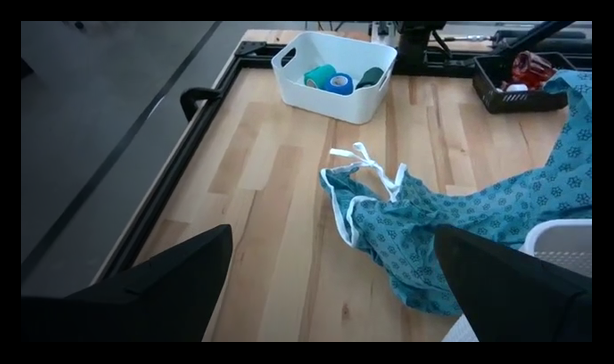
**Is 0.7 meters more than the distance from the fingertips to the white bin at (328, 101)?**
yes

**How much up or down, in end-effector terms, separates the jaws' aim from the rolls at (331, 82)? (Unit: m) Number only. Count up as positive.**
+0.051

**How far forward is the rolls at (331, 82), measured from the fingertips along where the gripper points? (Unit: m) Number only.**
0.431

